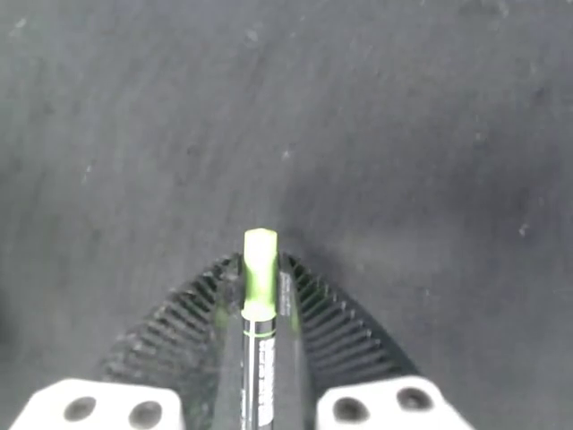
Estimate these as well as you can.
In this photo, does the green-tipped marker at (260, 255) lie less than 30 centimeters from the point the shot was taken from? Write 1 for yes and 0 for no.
1
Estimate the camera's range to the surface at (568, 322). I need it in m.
0.149 meters
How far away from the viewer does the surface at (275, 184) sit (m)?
0.129 meters
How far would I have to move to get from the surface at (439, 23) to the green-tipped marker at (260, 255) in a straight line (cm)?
8.0 centimeters
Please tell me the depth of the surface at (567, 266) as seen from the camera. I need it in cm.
13.7 centimeters
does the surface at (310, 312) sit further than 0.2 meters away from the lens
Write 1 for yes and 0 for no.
0
